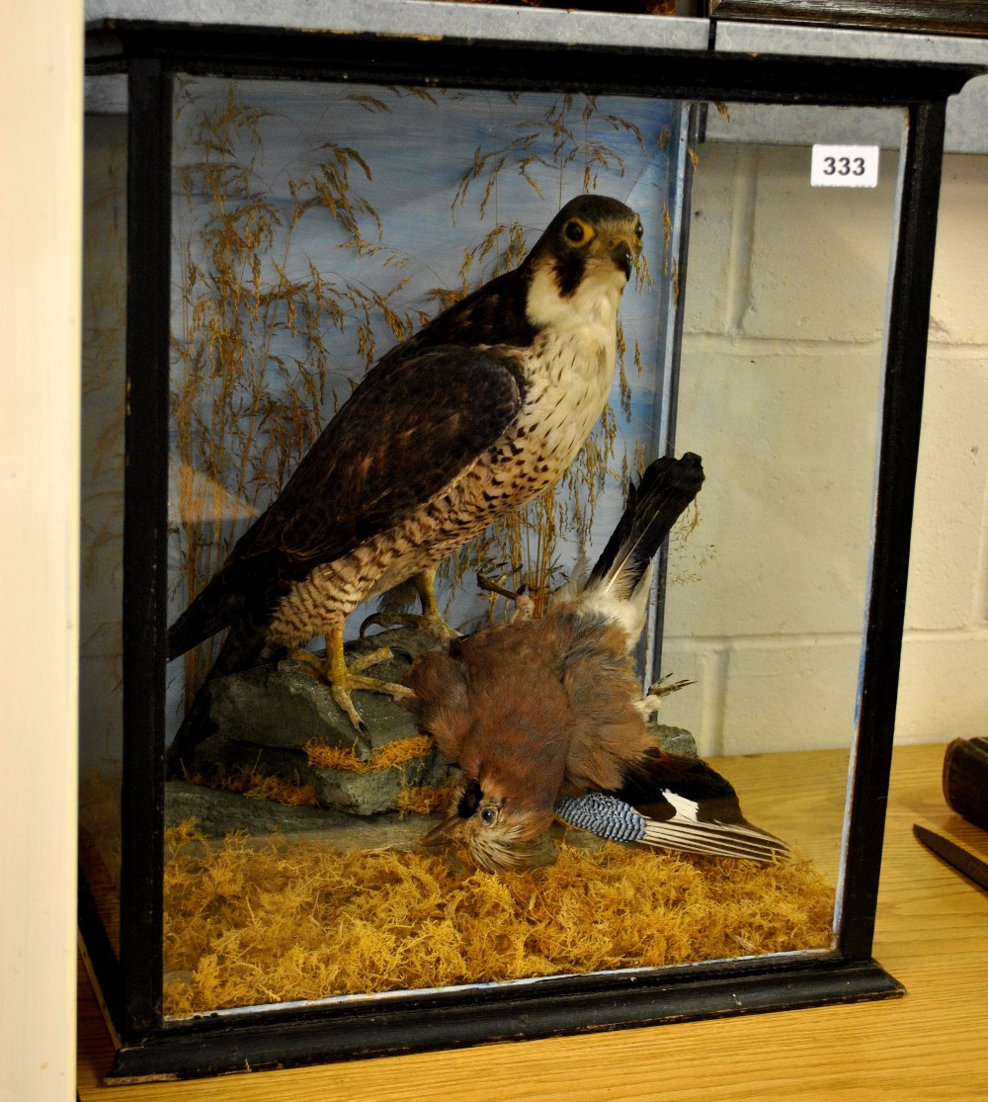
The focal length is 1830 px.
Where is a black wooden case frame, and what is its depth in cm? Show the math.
Location: (150, 555)
Opposite edges: (404, 1050), (566, 46)
Size in pixels = sqrt((566 - 404)**2 + (1050 - 46)**2) = 1017 px
Physical size ~ 60.6 cm
Depth = focal length * physical size / size in pixels = 1830 * 60.6 / 1017 = 109.0 cm
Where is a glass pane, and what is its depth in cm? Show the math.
Location: (265, 396)
Opposite edges: (430, 985), (469, 93)
Size in pixels = sqrt((469 - 430)**2 + (985 - 93)**2) = 893 px
Physical size ~ 54.4 cm
Depth = focal length * physical size / size in pixels = 1830 * 54.4 / 893 = 111.5 cm
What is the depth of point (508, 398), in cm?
110.7
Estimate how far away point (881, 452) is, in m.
1.15
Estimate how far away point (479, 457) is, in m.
1.11
